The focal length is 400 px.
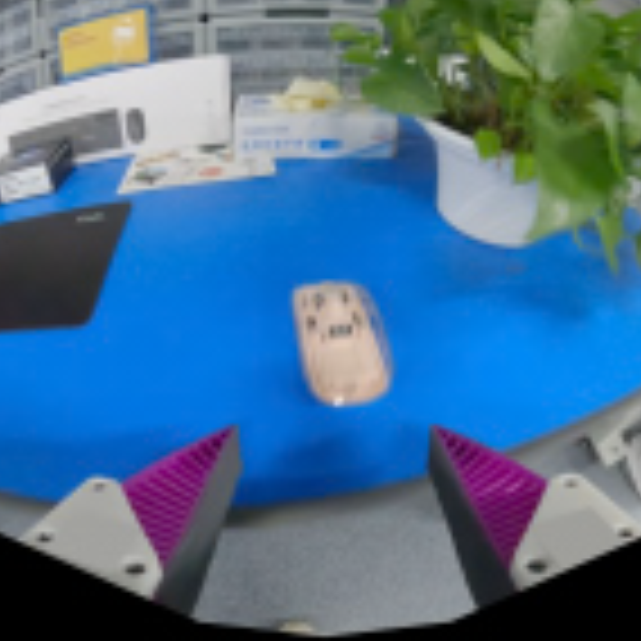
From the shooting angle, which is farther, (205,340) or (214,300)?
(214,300)

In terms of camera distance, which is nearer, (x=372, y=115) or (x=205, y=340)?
(x=205, y=340)

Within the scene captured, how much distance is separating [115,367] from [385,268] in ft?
0.79

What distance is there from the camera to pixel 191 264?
343 millimetres

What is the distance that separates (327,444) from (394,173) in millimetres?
383

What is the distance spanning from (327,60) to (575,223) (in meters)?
0.54

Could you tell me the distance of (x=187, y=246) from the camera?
0.36 m

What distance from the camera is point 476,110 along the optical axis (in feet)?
1.24

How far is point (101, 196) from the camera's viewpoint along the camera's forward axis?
0.44 metres

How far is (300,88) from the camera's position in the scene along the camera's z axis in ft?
1.51

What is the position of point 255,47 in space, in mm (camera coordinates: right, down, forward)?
(-105, -419, 500)

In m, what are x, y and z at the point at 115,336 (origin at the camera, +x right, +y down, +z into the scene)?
(-0.160, 0.016, 0.279)

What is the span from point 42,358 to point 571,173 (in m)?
0.38

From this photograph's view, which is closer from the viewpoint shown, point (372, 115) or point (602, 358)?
point (602, 358)

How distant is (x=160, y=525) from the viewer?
0.09m

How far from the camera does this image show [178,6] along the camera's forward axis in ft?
1.38

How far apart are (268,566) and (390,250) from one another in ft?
2.81

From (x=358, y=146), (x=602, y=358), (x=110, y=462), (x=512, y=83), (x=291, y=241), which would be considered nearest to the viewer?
(x=110, y=462)

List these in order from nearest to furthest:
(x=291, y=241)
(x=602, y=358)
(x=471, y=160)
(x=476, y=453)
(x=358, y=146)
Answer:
(x=476, y=453), (x=602, y=358), (x=471, y=160), (x=291, y=241), (x=358, y=146)

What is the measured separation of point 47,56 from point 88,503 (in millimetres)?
692

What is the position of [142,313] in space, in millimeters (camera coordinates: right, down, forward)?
(-144, -3, 298)

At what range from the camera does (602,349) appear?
0.28 meters

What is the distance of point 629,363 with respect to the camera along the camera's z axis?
26.7cm
